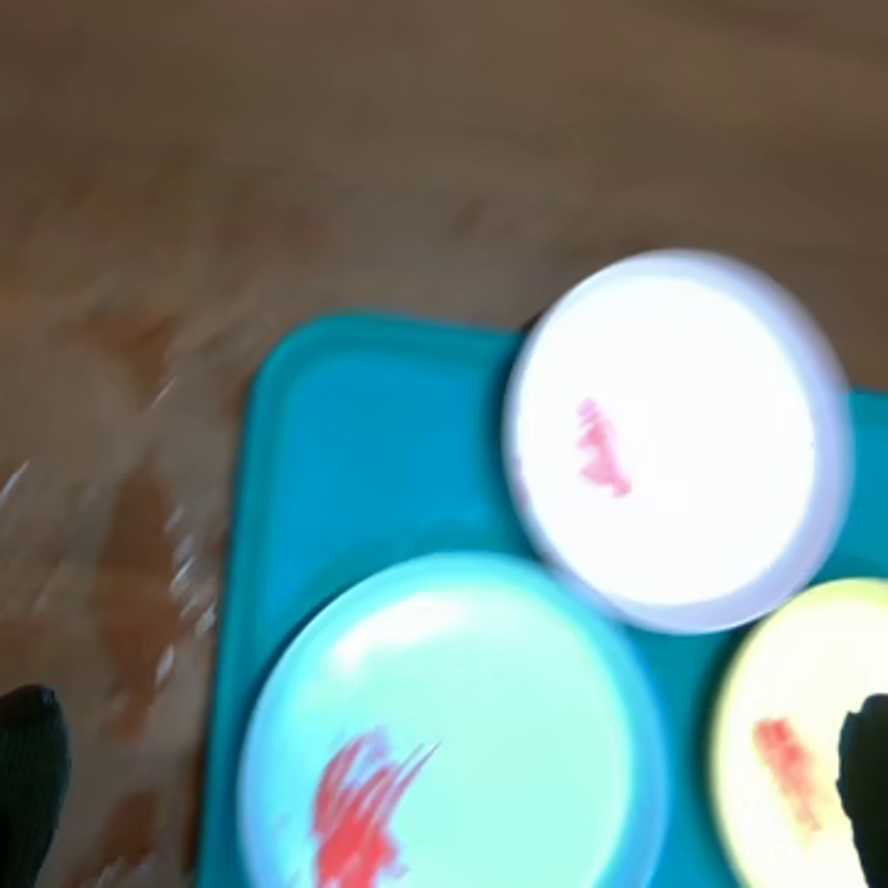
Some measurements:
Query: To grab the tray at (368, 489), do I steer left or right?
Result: left
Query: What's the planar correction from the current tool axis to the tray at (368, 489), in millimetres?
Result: left: 40; down: 108
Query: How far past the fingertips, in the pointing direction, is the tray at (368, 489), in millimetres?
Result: 252
